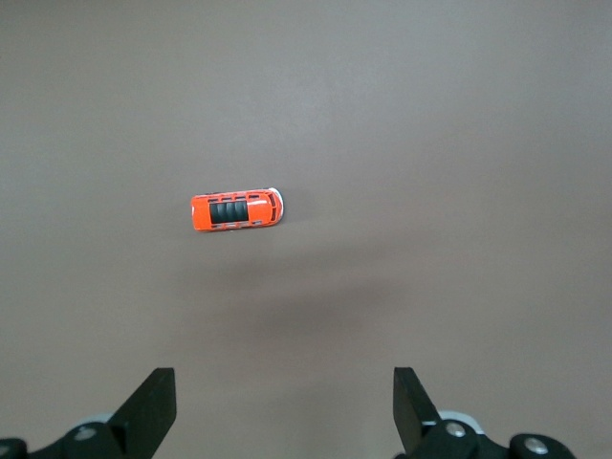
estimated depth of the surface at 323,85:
0.514 m.
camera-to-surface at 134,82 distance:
0.512 m.
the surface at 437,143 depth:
0.528 m.
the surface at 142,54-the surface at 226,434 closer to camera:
The surface at 142,54.
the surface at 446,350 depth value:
0.581 m.
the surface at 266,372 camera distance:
0.587 m.
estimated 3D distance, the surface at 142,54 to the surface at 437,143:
0.429 m.
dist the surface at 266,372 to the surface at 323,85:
0.442 m.
